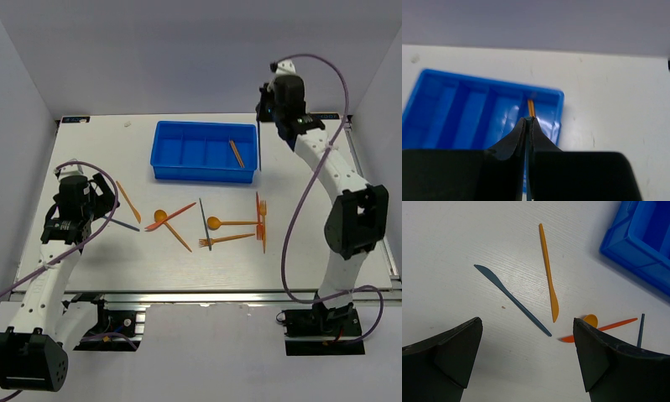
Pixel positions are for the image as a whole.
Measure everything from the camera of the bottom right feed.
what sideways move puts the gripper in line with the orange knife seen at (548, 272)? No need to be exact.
3 cm to the right
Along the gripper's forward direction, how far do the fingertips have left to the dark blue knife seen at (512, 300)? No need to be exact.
11 cm
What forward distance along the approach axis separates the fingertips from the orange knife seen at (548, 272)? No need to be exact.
16 cm
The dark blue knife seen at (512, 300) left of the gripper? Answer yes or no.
yes
